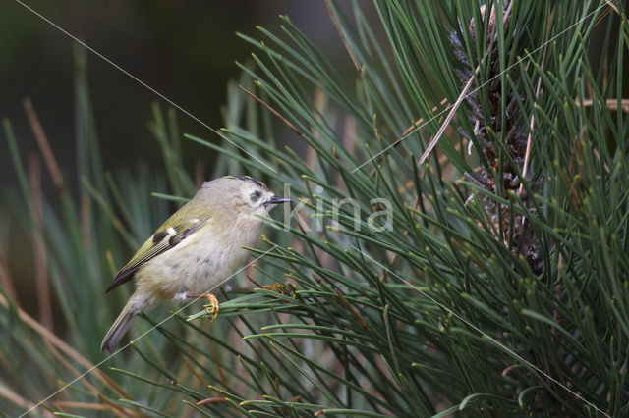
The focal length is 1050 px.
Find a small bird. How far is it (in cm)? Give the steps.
Location: (195, 248)
Opposite edges: (100, 346), (263, 183)
Apparent span = sqrt((263 - 100)**2 + (346 - 183)**2) = 231 px
Actual span ~ 8.5 cm
Depth = focal length * actual span / apparent span = 1050 * 8.5 / 231 = 38.6 cm
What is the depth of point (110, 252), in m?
0.394
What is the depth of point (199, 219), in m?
0.404
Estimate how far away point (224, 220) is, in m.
0.396
